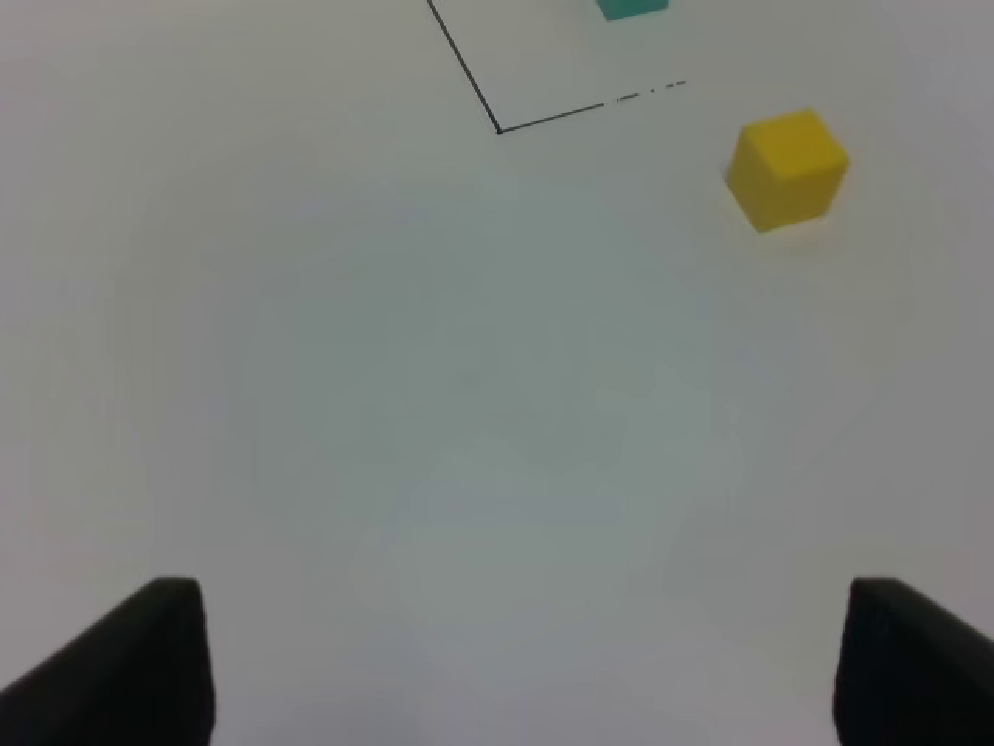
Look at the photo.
From the viewpoint of this photo, the yellow cube is 47.4 centimetres away.
With respect to the fingers, the yellow cube is located on the right.
